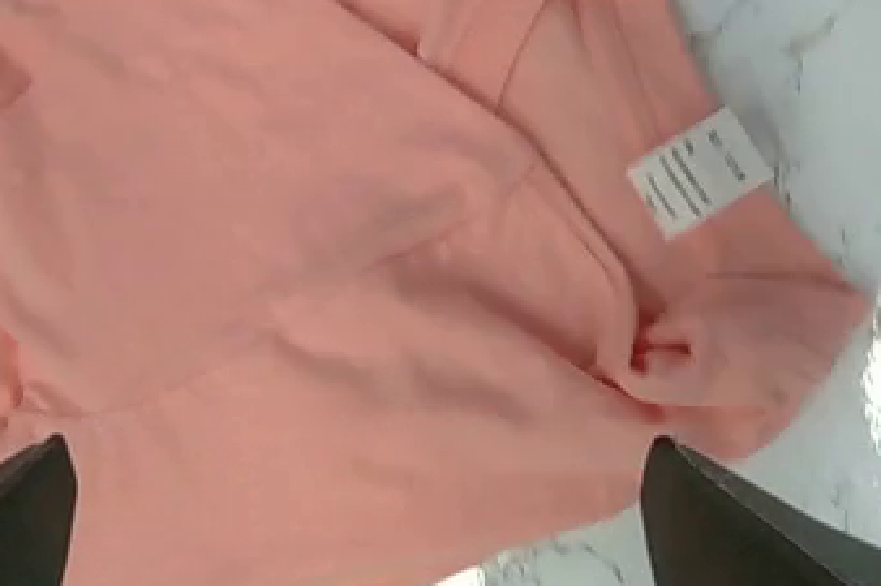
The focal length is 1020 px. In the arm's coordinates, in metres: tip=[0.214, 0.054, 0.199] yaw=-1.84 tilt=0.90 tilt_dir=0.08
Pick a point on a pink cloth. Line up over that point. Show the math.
Pink cloth: at (212, 115)
Spot straight below the gripper: (584, 376)
Offset right in the picture ≈ -0.138 m
Offset up in the picture ≈ 0.088 m
Picture right, in the arm's axes = (cos(yaw), sin(yaw)) = (cos(-1.84), sin(-1.84)) = (-0.266, -0.964)
Picture up, in the arm's axes = (-sin(yaw), cos(yaw)) = (0.964, -0.266)
Move = offset right × picture right + offset up × picture up = -0.138 × (-0.266, -0.964) + 0.088 × (0.964, -0.266) = (0.122, 0.110) m
Target = tip + move = (0.214, 0.054) + (0.122, 0.110) = (0.336, 0.164) m
Length of the move = √(0.122² + 0.110²) = 0.164 m
Lined up before the move (within 0.02 m)? 0.164 ≥ 0.02, so no
